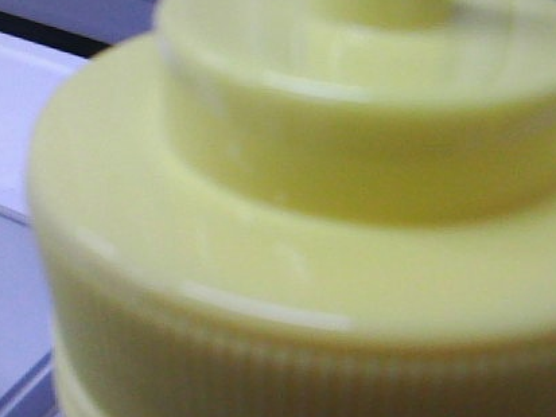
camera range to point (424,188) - 6.1cm
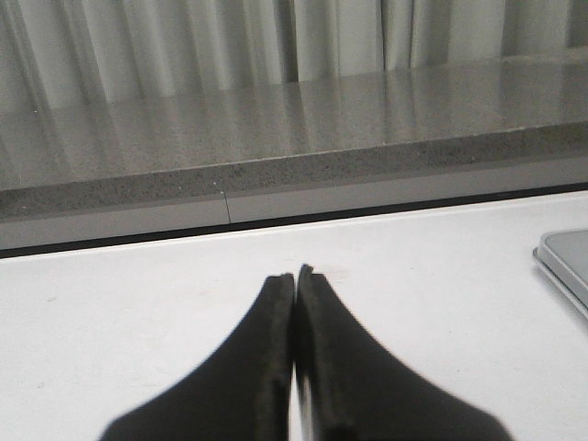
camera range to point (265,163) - 55.4cm
